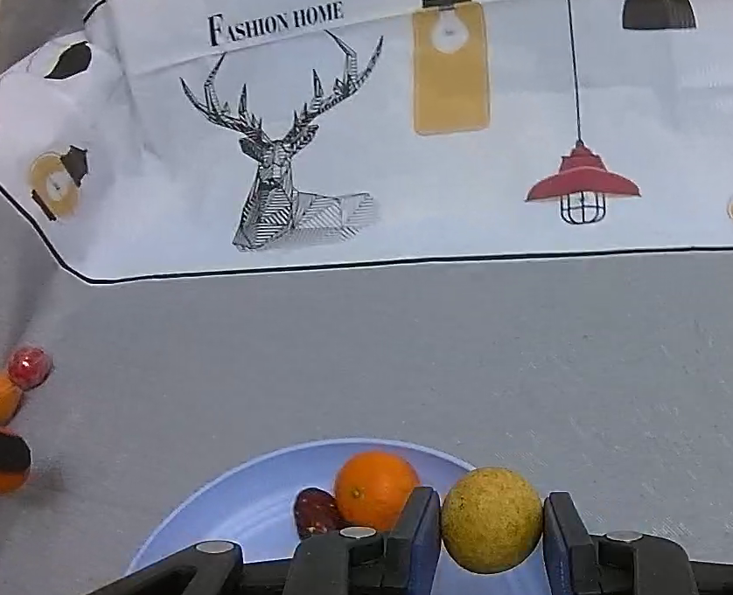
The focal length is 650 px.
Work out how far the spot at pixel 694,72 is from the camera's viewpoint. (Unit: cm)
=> 43.4 centimeters
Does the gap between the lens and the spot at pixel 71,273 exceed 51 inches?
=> no
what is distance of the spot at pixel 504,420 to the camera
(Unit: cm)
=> 32.2 centimeters
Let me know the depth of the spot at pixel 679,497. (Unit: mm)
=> 257 millimeters
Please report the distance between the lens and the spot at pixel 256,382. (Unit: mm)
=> 395 millimeters
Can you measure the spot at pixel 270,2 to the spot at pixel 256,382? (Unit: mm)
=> 350 millimeters
